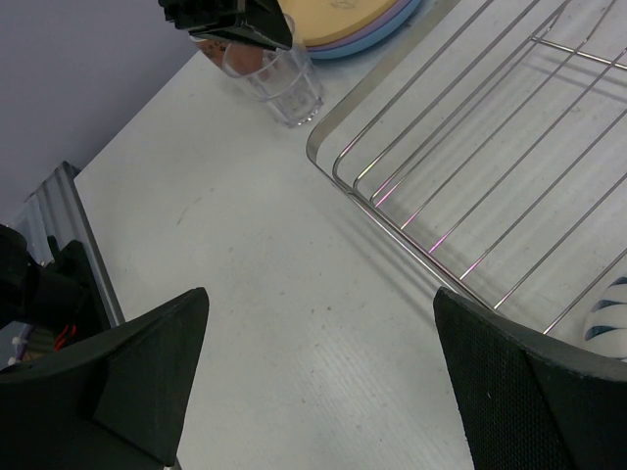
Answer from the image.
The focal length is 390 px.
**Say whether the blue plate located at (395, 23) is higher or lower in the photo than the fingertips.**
In the photo, the blue plate located at (395, 23) appears higher than the fingertips.

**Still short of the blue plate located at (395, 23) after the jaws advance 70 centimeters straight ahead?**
no

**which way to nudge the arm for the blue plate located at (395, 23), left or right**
It's right for the blue plate located at (395, 23).

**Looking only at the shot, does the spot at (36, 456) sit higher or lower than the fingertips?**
In the shot, the spot at (36, 456) appears lower than the fingertips.

